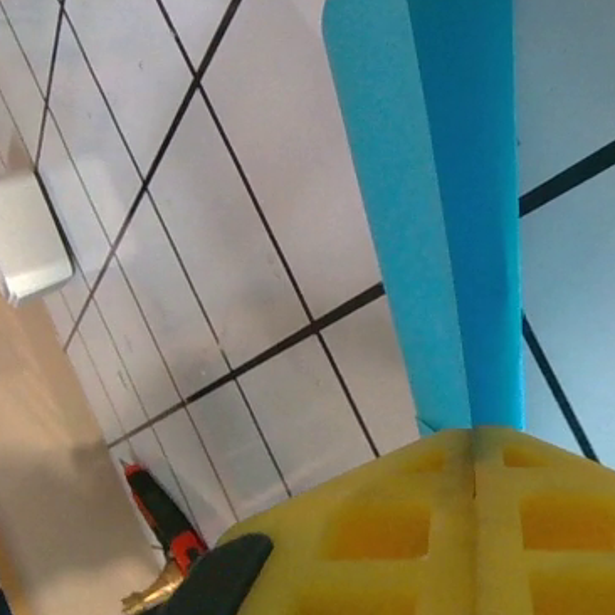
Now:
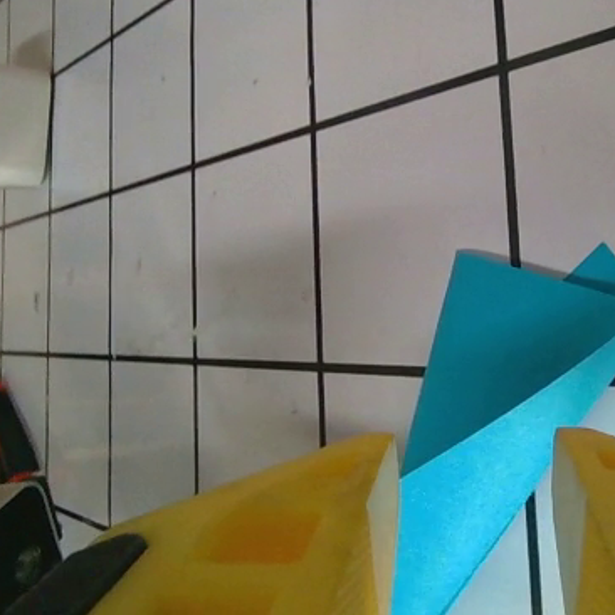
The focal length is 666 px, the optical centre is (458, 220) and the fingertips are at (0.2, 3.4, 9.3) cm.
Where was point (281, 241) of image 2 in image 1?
[224, 211]
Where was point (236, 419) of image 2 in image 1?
[284, 409]
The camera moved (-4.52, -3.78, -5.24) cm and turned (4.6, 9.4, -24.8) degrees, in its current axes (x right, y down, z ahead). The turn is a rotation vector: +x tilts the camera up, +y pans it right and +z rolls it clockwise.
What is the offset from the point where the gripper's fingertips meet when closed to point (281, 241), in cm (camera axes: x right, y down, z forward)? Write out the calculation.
Same point in image 1: (224, 211)
Lens distortion: small
Without the rotation = (224, 211) rotated by (-4.6, -9.4, 24.8) degrees = (113, 136)
Disparity in x = 113 - 281 = -168 px
Pixels from centre = 113 - 458 = -345 px
Depth = (focal length * move right - pixels from centre * move ahead) / disparity = (666 * (-4.52) - (-345) * (-5.24)) / (-168) = (-3010.32 - 1807.8) / (-168) = -4818.12 / (-168) = 28.7 cm
Right of the camera = (x - centre x) * depth / focal length = (281 - 458) * 28.7 / 666 = -7.6 cm
Down from the camera = (y - centre y) * depth / focal length = (241 - 220) * 28.7 / 666 = 0.9 cm
From the fingertips = (right, down, depth) - fingertips = (-7.6, 0.9, 28.7) - (0.2, 3.4, 9.3) = (-7.8, -2.5, 19.4) cm
Between the fingers? no
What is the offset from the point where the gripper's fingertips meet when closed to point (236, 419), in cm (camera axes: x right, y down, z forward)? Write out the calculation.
Same point in image 1: (284, 409)
Lens distortion: small
Without the rotation = (284, 409) rotated by (-4.6, -9.4, 24.8) degrees = (76, 357)
Disparity in x = 76 - 236 = -160 px
Pixels from centre = 76 - 458 = -382 px
Depth = (focal length * move right - pixels from centre * move ahead) / disparity = (666 * (-4.52) - (-382) * (-5.24)) / (-160) = (-3010.32 - 2001.68) / (-160) = -5012 / (-160) = 31.3 cm
Right of the camera = (x - centre x) * depth / focal length = (236 - 458) * 31.3 / 666 = -10.4 cm
Down from the camera = (y - centre y) * depth / focal length = (419 - 220) * 31.3 / 666 = 9.4 cm
From the fingertips = (right, down, depth) - fingertips = (-10.4, 9.4, 31.3) - (0.2, 3.4, 9.3) = (-10.6, 6.0, 22.0) cm
Between the fingers? no
